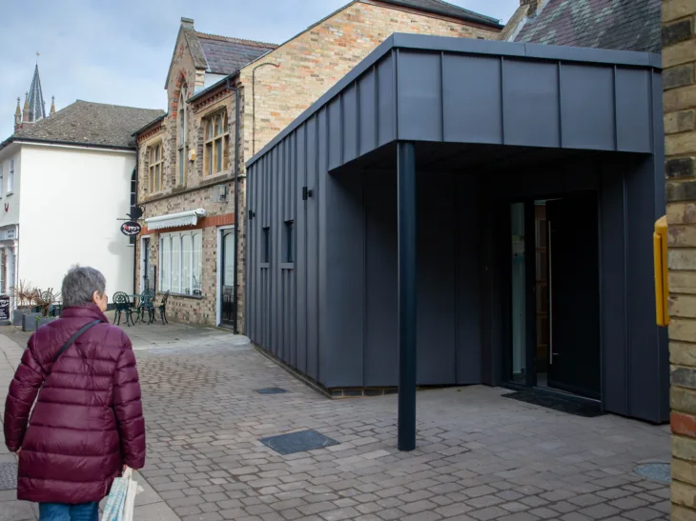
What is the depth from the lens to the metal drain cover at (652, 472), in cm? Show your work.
Edge pixels: (634, 471), (670, 473)
True span across the line of sight ≈ 28.3 cm
Span in pixels = √((670 − 634)² + (473 − 471)²) = 36 px
Focal length ≈ 690 px
Depth = focal length × true span / span in pixels = 690 × 28.3 / 36 = 542.4 cm
